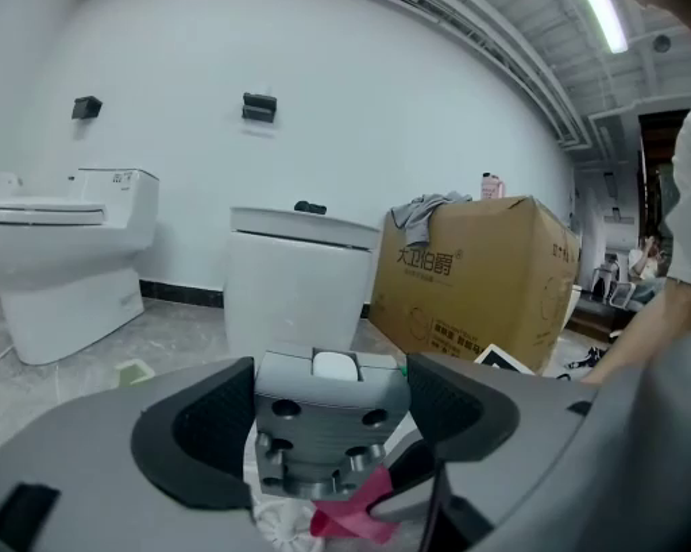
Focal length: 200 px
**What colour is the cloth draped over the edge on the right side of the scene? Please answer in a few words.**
Grey.

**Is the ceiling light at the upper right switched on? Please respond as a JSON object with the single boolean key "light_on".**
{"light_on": true}

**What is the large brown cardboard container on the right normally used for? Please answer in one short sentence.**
It is normally used for packing, storing or transporting goods.

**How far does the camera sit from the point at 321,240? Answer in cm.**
It's 31.2 centimetres away.

